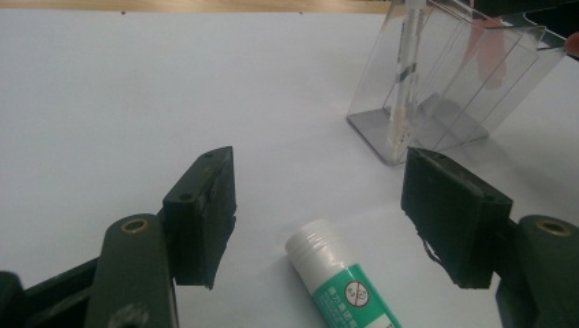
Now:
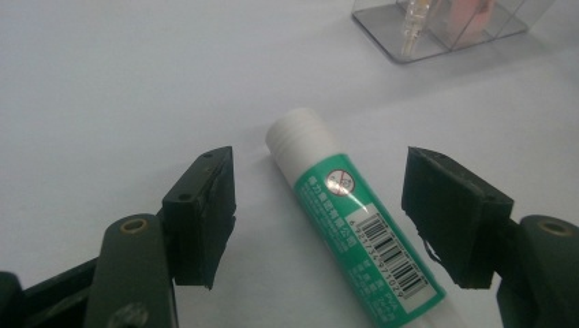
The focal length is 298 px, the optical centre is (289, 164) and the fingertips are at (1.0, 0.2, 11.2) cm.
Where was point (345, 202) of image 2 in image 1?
[362, 313]
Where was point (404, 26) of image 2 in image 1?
[389, 131]
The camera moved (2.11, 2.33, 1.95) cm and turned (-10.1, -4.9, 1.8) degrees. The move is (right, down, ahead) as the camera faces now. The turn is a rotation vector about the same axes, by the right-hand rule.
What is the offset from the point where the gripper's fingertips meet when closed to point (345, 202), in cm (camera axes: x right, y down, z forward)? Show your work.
Same point in image 1: (362, 313)
Lens distortion: small
With the camera's turn undone = (362, 313) rotated by (10.1, 4.9, -1.8) degrees = (387, 252)
Disparity in y = 252 - 202 = 50 px
Pixels from centre = 252 - 164 = 88 px
Depth = (focal length * move down - pixels from centre * move ahead) / disparity = (298 * 2.33 - 88 * 1.95) / 50 = (694.34 - 171.6) / 50 = 522.74 / 50 = 10.5 cm
Right of the camera = (x - centre x) * depth / focal length = (345 - 289) * 10.5 / 298 = 2.0 cm
Down from the camera = (y - centre y) * depth / focal length = (202 - 164) * 10.5 / 298 = 1.3 cm
Offset = (right, down, depth) - fingertips = (2.0, 1.3, 10.5) - (1.0, 0.2, 11.2) = (1.0, 1.1, -0.7) cm
Is that point where the fingertips would close? yes
